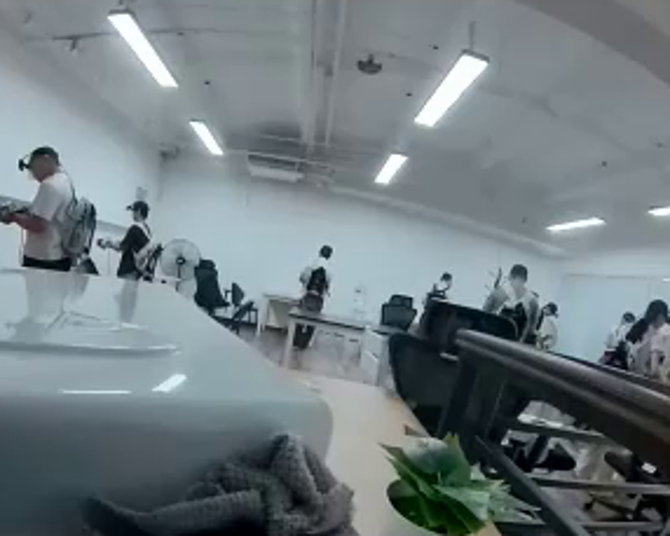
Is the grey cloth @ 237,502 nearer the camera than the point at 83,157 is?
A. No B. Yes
B.
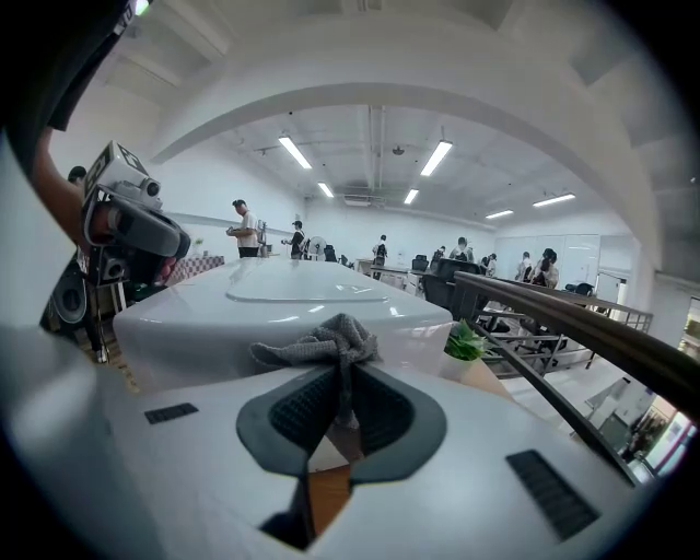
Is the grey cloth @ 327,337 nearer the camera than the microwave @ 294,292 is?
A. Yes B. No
A.
